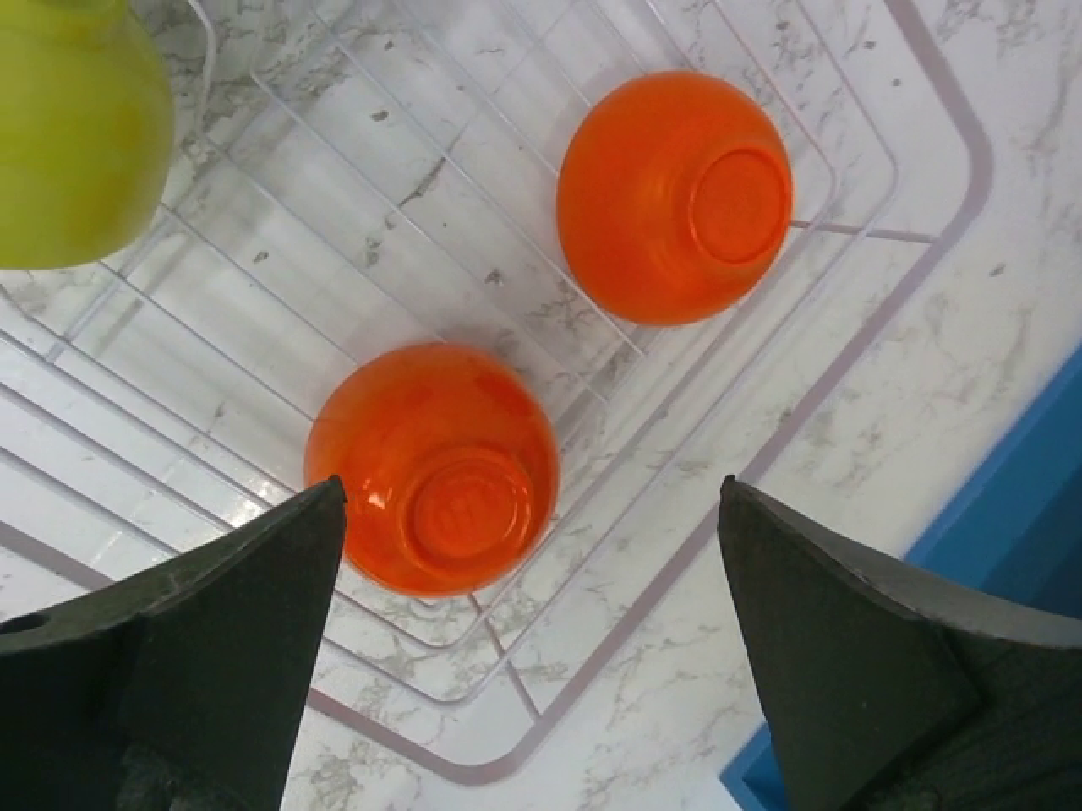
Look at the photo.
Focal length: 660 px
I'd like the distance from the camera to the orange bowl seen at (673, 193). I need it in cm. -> About 25.1 cm.
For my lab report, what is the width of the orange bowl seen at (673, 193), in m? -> About 0.096 m.
